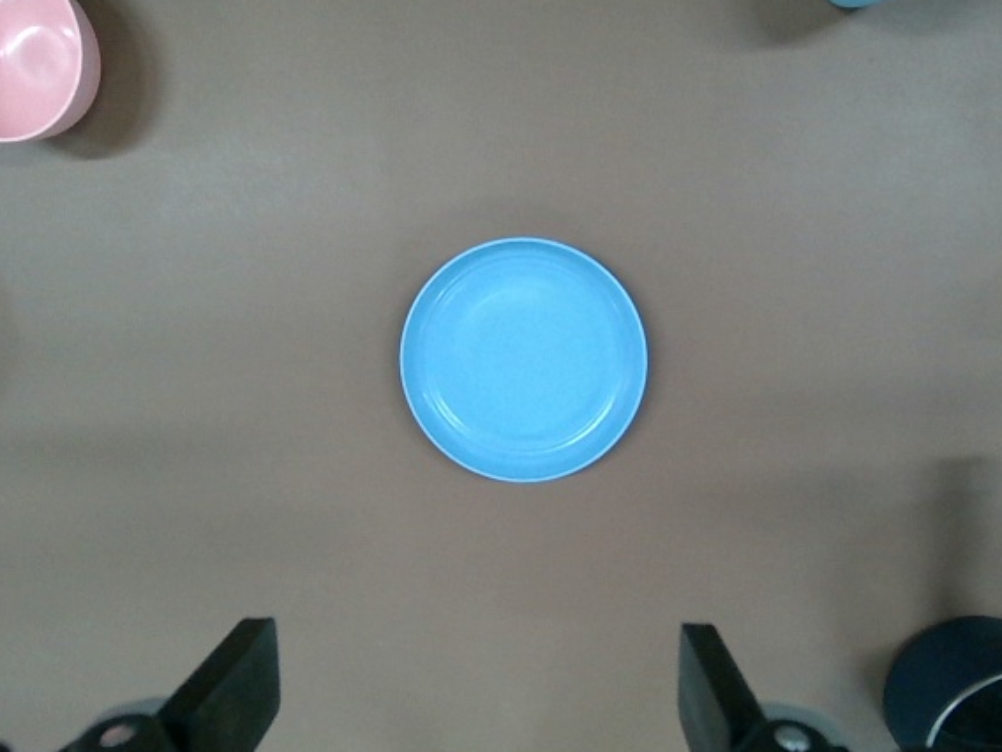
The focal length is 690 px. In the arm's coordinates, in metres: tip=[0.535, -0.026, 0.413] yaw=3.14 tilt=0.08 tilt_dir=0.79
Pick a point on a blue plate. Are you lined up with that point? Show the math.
Blue plate: at (524, 359)
Going straight down, the gripper lands at: (541, 374)
Offset right in the image: about -0.013 m
Offset up in the image: about 0.013 m
Image right, in the arm's axes = (cos(yaw), sin(yaw)) = (cos(3.14), sin(3.14)) = (-1.000, 0.002)
Image up, in the arm's axes = (-sin(yaw), cos(yaw)) = (-0.002, -1.000)
Move = offset right * image right + offset up * image up = -0.013 * (-1.000, 0.002) + 0.013 * (-0.002, -1.000) = (0.013, -0.013) m
New position = tip + move = (0.535, -0.026) + (0.013, -0.013) = (0.548, -0.039) m
Distance to move = sqrt(0.013^2 + (-0.013)^2) = 0.018 m
Lined up (within 0.02 m)? 0.018 < 0.02, so yes
